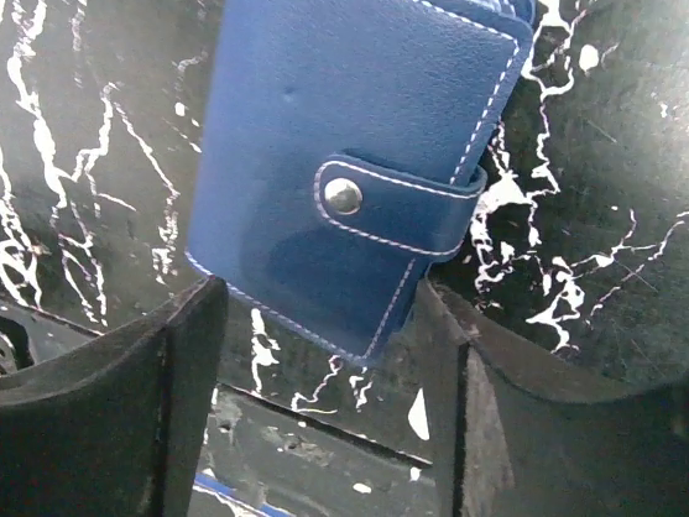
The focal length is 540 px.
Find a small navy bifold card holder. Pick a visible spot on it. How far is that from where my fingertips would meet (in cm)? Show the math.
Where the fingertips would meet: at (316, 289), depth ≈ 14.9 cm
Small navy bifold card holder: at (375, 43), depth ≈ 11.2 cm
Ahead = object depth − fingertip depth = 11.2 − 14.9 = -3.7 cm
Right of the fingertips ≈ 1.4 cm
Down from the fingertips ≈ -5.5 cm
Total distance = √(ahead² + right² + down²) = √((-3.7)² + 1.4² + (-5.5)²) = 6.8 cm
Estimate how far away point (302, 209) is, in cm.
13.8
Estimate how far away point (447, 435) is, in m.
0.102
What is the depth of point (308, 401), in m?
0.206
